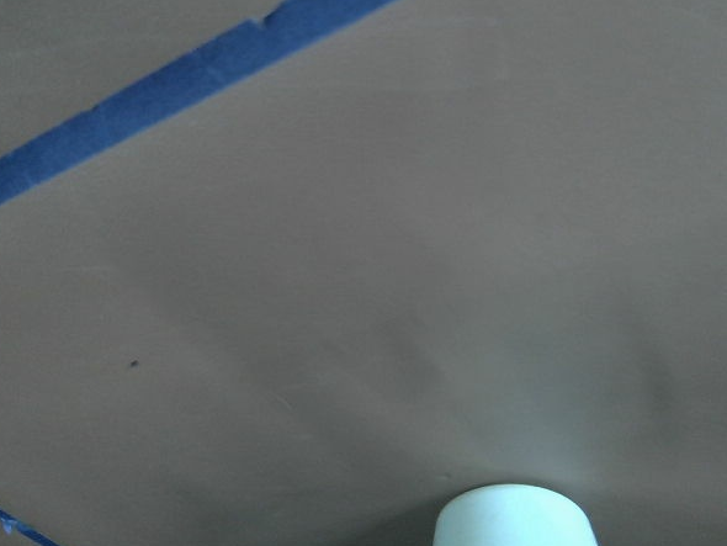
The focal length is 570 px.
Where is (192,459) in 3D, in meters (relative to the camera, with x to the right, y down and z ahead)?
(-0.063, 0.069, 0.215)

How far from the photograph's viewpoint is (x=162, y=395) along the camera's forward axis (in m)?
0.19

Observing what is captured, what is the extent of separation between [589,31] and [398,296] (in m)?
0.08

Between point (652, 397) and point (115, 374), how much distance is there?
0.546 ft

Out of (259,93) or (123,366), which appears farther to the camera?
(123,366)

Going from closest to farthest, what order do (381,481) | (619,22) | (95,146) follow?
(619,22) < (95,146) < (381,481)

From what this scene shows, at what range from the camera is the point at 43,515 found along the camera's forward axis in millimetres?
258

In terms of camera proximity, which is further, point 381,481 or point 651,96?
point 381,481

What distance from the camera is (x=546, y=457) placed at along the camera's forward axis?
0.19 m

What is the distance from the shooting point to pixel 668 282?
0.14 metres

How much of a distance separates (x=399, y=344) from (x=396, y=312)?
1.2cm

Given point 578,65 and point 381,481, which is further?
point 381,481

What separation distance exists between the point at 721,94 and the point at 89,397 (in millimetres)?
200

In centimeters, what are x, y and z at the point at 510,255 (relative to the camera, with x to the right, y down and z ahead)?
(3.6, -0.4, 14.1)

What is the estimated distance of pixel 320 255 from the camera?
0.481ft

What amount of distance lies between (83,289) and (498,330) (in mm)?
117

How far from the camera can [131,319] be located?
169 millimetres

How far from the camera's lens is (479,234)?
0.451 feet

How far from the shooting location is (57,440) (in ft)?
0.71

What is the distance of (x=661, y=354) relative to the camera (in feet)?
0.51

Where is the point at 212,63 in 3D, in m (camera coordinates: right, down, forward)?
(-0.031, -0.043, 0.117)

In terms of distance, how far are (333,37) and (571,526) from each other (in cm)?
17.4

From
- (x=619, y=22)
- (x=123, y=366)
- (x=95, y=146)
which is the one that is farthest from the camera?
(x=123, y=366)
